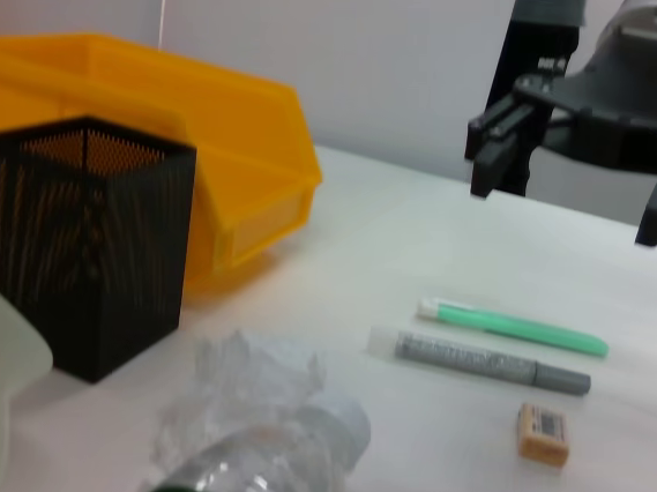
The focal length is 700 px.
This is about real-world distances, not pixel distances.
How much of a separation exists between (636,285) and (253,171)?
335 millimetres

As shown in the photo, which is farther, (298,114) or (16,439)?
(298,114)

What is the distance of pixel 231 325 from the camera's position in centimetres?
41.7

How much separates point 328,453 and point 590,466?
0.171m

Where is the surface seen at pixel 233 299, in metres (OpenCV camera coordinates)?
(-0.060, 0.034, 0.446)

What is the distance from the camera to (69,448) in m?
0.301

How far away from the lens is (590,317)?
0.522 m

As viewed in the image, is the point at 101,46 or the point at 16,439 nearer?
the point at 16,439

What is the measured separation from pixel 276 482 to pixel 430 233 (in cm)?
42.2

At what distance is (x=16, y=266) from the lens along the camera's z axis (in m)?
0.337

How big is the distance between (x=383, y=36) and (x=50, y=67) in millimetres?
403

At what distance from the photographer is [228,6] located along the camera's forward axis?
828 mm

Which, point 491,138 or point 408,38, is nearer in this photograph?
point 491,138

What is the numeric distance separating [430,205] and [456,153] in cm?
16.1

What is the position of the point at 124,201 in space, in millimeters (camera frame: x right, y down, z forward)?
(-91, -20, 314)

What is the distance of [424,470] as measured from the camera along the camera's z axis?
0.329 metres

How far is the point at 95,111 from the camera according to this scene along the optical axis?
409mm

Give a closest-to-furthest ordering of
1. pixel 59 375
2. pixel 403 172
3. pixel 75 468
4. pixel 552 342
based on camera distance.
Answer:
pixel 75 468
pixel 59 375
pixel 552 342
pixel 403 172

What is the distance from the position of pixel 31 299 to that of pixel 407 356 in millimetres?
205

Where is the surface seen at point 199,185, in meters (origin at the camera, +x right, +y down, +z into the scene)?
(-0.071, -0.034, 0.388)

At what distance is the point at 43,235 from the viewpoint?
32.3 cm

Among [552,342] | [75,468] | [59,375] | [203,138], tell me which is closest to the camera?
[75,468]

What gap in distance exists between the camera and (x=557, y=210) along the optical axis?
0.749m
